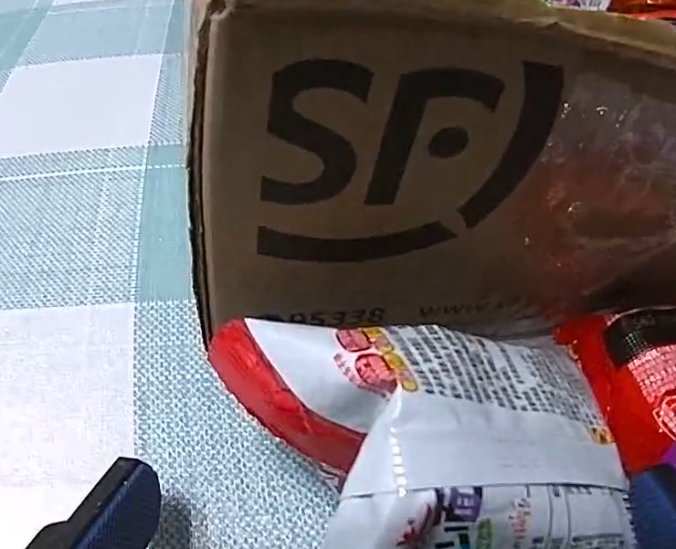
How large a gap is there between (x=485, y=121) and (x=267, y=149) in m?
0.038

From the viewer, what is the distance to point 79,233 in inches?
6.67

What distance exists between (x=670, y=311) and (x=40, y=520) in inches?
7.15

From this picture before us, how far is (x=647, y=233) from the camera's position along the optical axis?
13.4cm

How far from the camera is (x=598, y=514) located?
3.74 inches

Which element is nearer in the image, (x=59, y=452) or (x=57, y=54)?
(x=59, y=452)

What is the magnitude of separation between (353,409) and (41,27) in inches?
10.94

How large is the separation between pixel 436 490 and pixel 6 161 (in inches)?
7.57

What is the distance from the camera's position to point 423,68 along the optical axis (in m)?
0.082

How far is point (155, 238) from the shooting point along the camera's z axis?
0.171 meters

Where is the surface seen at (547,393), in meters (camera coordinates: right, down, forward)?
(0.044, 0.025, 0.112)

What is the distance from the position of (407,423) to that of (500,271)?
5.4cm

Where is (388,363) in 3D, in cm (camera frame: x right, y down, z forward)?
(0.9, 1.7, 10.4)

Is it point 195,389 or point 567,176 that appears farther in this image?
point 195,389

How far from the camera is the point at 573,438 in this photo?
0.105 metres

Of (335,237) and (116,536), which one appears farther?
(335,237)

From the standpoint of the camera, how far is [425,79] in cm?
8.4

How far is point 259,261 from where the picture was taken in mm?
112

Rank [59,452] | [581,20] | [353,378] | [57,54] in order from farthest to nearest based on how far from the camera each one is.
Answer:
[57,54], [59,452], [353,378], [581,20]

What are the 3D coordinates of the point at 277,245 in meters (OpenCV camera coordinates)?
(-0.012, -0.006, 0.109)

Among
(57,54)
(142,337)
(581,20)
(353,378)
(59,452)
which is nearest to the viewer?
(581,20)

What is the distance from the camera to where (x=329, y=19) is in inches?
2.86

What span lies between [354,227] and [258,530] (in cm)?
7.2
